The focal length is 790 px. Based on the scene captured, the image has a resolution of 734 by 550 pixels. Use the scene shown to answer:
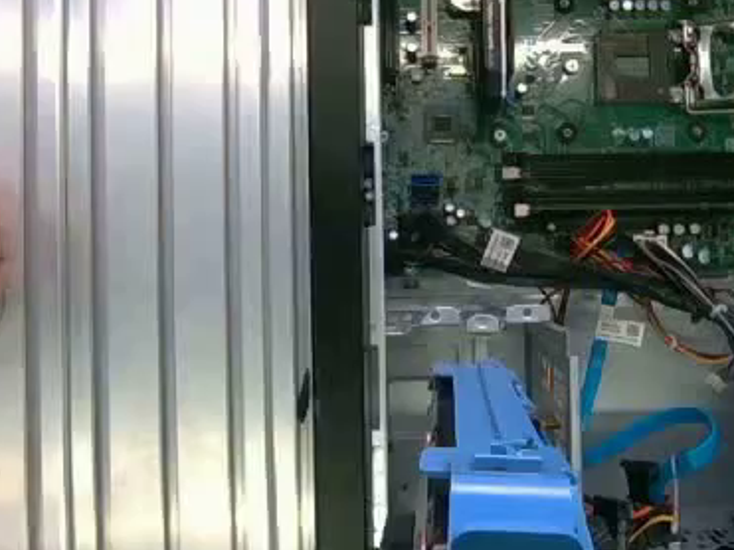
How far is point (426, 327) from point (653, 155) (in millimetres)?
208

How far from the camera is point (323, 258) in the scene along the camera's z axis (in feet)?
0.97

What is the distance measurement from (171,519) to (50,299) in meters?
0.15

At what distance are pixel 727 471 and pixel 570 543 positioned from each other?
0.41 metres

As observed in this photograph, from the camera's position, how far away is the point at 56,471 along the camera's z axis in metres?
0.49

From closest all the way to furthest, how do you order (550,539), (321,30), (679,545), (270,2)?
(550,539) < (321,30) < (679,545) < (270,2)

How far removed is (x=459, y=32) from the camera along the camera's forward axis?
44.7 cm

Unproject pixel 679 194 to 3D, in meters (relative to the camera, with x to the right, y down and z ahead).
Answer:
(0.178, -0.045, 0.431)

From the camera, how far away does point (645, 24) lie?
0.44m

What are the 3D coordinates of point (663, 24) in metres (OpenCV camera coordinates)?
(0.173, -0.146, 0.440)

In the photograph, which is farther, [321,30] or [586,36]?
[586,36]

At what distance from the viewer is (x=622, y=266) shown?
39.0 centimetres

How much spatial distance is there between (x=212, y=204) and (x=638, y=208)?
0.817 feet

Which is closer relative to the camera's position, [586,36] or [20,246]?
[586,36]

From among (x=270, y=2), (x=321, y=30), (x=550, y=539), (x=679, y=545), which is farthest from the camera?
(x=270, y=2)

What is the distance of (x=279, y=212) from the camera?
1.569 feet

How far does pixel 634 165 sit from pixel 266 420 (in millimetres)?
263

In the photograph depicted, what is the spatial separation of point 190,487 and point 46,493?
87 mm

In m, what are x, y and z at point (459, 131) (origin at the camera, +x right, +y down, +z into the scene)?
(0.054, -0.083, 0.449)

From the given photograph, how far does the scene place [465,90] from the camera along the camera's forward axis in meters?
0.45

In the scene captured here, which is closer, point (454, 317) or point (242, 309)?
point (454, 317)

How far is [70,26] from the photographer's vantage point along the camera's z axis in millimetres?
481

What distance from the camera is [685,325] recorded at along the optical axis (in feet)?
1.48
